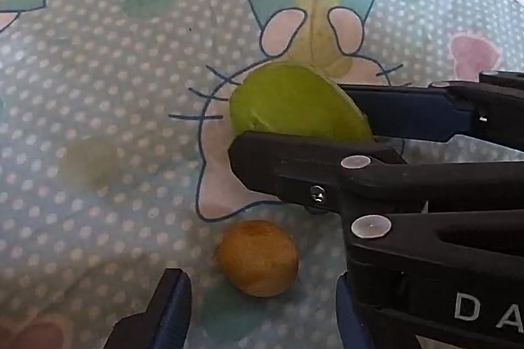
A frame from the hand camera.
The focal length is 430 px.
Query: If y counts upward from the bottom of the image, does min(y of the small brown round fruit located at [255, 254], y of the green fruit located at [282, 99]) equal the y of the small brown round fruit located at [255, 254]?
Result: Yes.
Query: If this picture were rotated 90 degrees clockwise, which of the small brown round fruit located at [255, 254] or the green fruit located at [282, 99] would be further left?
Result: The small brown round fruit.
